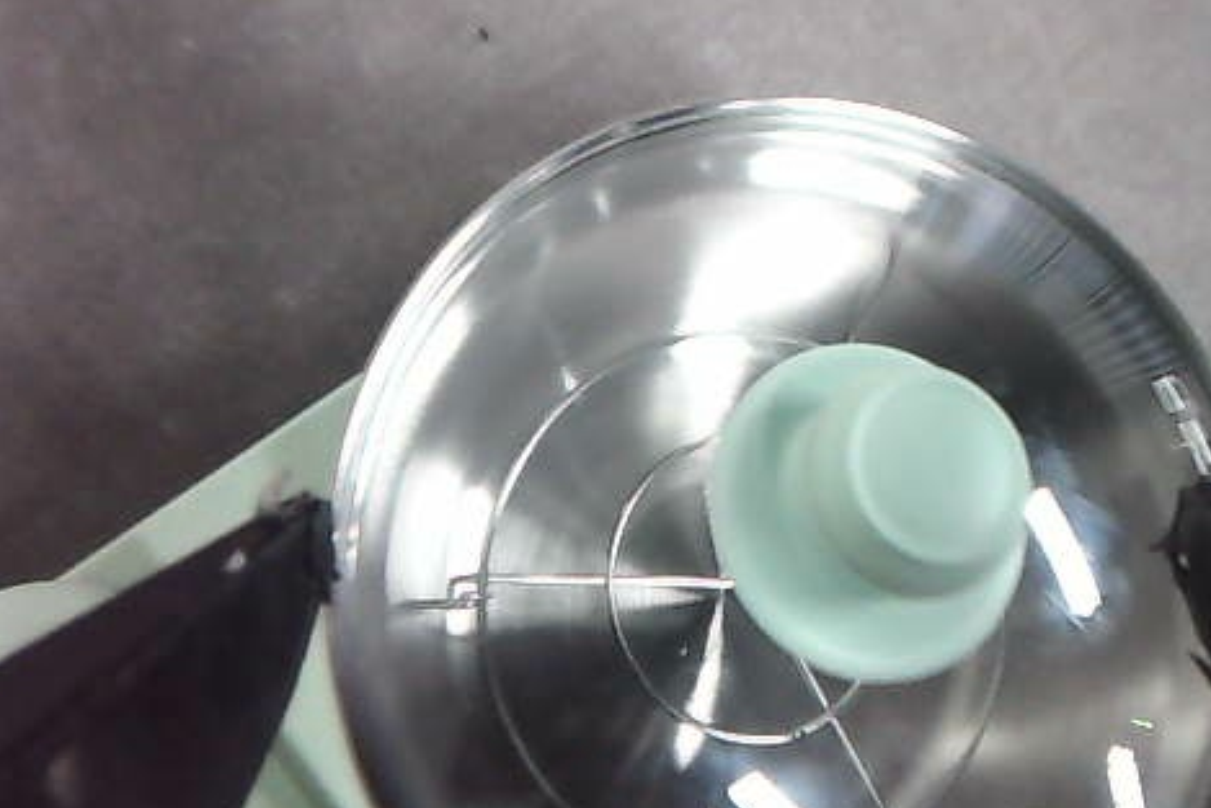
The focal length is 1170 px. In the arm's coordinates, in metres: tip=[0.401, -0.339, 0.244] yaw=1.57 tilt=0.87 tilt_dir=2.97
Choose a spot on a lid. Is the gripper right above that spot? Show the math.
Lid: at (703, 236)
Where the gripper would land: (609, 736)
Gap right in the picture ≈ 0.002 m
Gap up in the picture ≈ 0.071 m
Picture right, in the arm's axes = (cos(yaw), sin(yaw)) = (cos(1.57), sin(1.57)) = (0.001, 1.000)
Picture up, in the arm's axes = (-sin(yaw), cos(yaw)) = (-1.000, 0.001)
Move = gap right · picture right + gap up · picture up = 0.002 · (0.001, 1.000) + 0.071 · (-1.000, 0.001) = (-0.071, 0.002) m
Target = tip + move = (0.401, -0.339) + (-0.071, 0.002) = (0.330, -0.337) m
Length of the move = √((-0.071)² + 0.002²) = 0.071 m
Lined up (within 0.02 m)? 0.071 ≥ 0.02, so no
